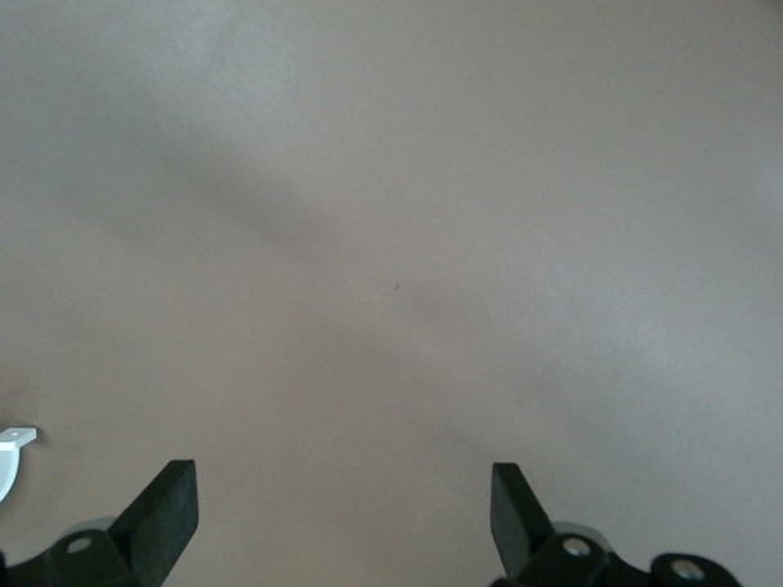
whats the distance to the white curved clip from the gripper fingers -> 0.343m
